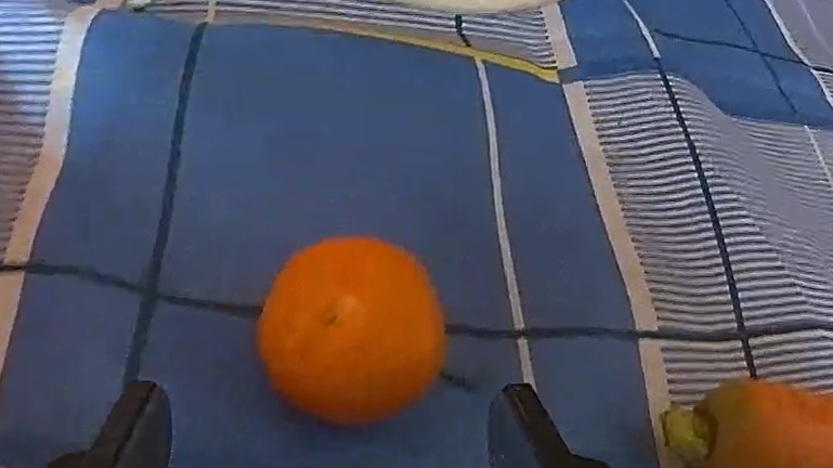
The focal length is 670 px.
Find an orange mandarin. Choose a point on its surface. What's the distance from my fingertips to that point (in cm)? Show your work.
Where the fingertips would meet: at (324, 389), depth ≈ 13.1 cm
Orange mandarin: at (350, 332), depth ≈ 13.0 cm
Ahead = object depth - fingertip depth = 13.0 - 13.1 = -0.1 cm
Right of the fingertips ≈ 0.5 cm
Down from the fingertips ≈ -1.2 cm
Total distance = √(ahead² + right² + down²) = √((-0.1)² + 0.5² + (-1.2)²) = 1.3 cm
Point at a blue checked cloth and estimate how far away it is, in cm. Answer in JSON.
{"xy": [354, 134], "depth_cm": 19.2}
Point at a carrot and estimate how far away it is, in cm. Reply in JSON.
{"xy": [797, 434], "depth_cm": 12.7}
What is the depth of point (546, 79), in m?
0.23
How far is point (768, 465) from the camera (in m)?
0.13
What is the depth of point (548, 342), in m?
0.17
